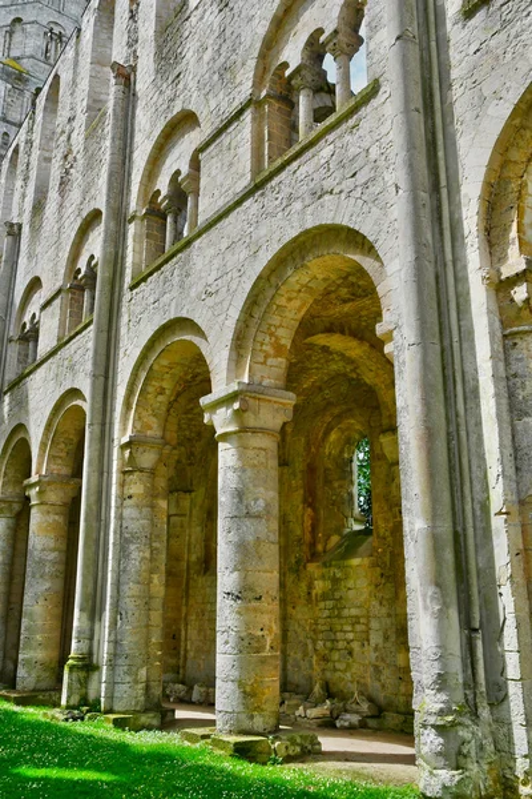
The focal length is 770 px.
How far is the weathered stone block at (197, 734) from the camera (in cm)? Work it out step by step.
Edge pixels: (179, 735), (214, 733)
Real size ≈ 36.8 cm
Apparent size = √((214 - 179)² + (735 - 733)²) = 35 px
Distance from the camera = focal length · real size / apparent size = 770 · 36.8 / 35 = 809.6 cm
